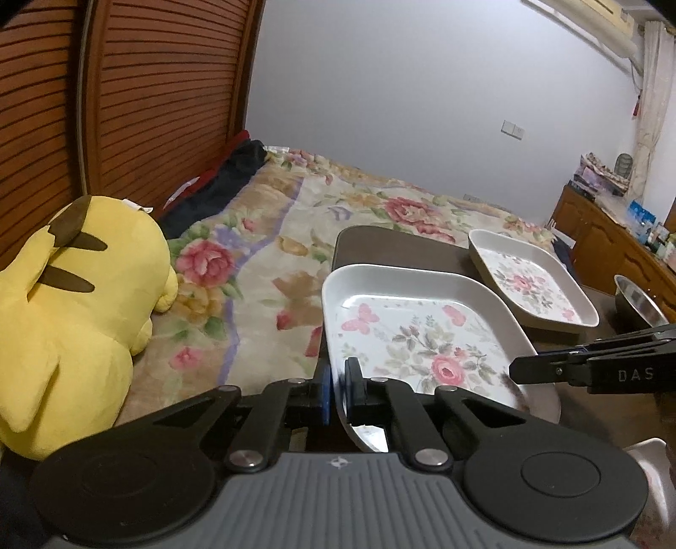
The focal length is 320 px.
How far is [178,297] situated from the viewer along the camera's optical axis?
0.47 meters

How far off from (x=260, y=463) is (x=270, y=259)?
60.5cm

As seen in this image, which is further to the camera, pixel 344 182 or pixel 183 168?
pixel 344 182

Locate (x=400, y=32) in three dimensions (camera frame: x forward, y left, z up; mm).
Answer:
(1331, -343, 1527)

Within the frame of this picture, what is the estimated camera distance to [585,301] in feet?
0.89

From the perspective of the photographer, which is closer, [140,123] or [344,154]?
[140,123]

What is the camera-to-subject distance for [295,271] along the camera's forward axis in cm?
63.6

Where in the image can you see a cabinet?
[613,249]

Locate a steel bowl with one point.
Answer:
(638, 300)

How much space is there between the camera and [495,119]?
1.60 meters

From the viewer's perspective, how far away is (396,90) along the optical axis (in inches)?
62.07

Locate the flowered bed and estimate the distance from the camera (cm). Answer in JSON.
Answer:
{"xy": [296, 237], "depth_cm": 74.7}

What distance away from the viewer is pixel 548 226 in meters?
1.82

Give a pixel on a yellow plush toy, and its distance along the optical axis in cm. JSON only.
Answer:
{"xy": [72, 296], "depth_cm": 27.5}

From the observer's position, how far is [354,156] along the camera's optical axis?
1872mm

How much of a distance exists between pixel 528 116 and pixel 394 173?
1.02m

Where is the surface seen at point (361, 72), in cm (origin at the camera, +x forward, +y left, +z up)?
(152.0, -11.6, 131.6)

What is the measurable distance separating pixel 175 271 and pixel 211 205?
266mm

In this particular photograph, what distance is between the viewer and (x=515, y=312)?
0.23 m

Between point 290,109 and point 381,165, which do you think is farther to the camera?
point 381,165

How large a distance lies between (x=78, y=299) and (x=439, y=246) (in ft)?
1.40
